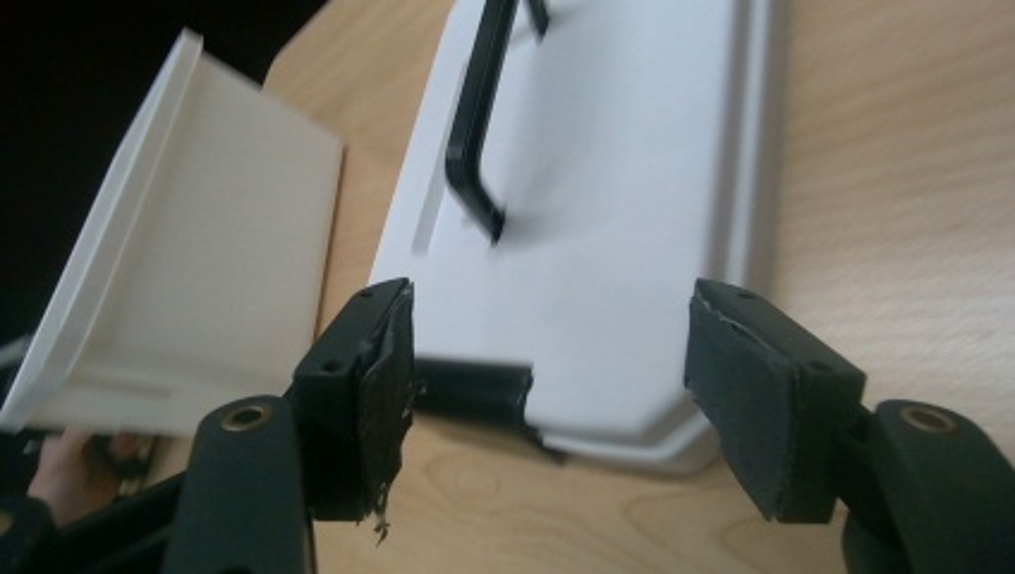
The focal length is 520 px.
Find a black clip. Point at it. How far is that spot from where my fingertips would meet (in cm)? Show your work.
Where the fingertips would meet: pixel (547, 316), depth: about 11.2 cm
Black clip: pixel (472, 388), depth: about 17.6 cm
Forward = object depth - fingertip depth = 17.6 - 11.2 = 6.4 cm
Right of the fingertips: about -2.0 cm
Down from the fingertips: about 2.8 cm
Straight-line distance = sqrt(forward^2 + right^2 + down^2) = sqrt(6.4^2 + (-2.0)^2 + 2.8^2) = 7.3 cm
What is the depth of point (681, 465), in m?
0.140
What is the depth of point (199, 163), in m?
0.313
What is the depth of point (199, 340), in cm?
28.3
